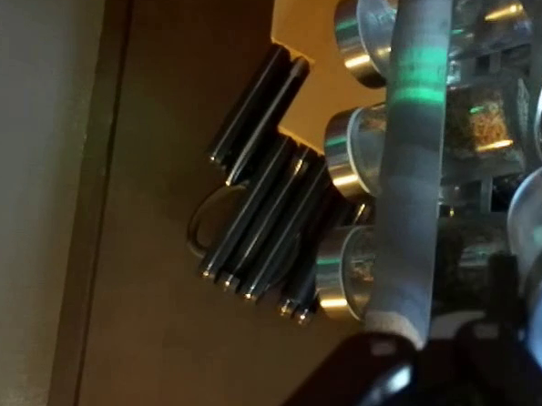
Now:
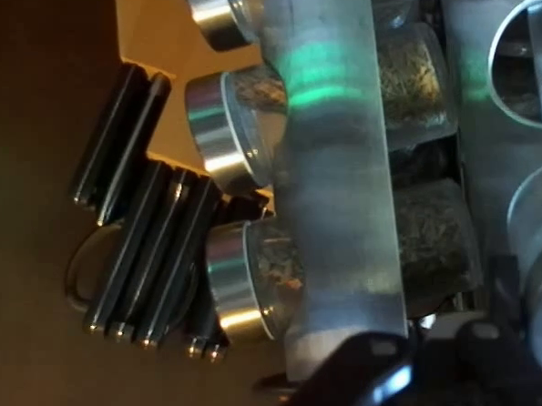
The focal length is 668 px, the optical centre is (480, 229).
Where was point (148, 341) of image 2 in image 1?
[249, 295]
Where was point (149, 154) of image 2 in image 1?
[280, 128]
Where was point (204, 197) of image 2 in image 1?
[319, 176]
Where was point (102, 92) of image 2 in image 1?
[250, 64]
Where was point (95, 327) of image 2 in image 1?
[207, 274]
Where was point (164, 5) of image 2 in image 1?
out of view
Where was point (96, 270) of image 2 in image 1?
[215, 222]
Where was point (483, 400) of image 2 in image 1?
on the gripper
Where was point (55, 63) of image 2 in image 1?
[213, 31]
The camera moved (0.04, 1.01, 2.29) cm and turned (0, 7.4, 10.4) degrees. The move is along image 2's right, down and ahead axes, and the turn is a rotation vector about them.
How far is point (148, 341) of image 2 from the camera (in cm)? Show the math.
Match in image 1: (249, 295)
Lens distortion: small
Corrected for the turn = (249, 295) rotated by (0, -7.4, -10.4) degrees = (165, 349)
Disparity in x = 165 - 148 = 17 px
Pixels from centre = 165 - 480 = -315 px
Depth = (focal length * move right - pixels from centre * move ahead) / disparity = (668 * 0.04 - (-315) * 2.29) / 17 = (26.72 - (-721.35)) / 17 = 748.07 / 17 = 44.0 cm
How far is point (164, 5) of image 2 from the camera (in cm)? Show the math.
Match in image 1: out of view, so can't triangulate
Estimated depth: about 47.1 cm
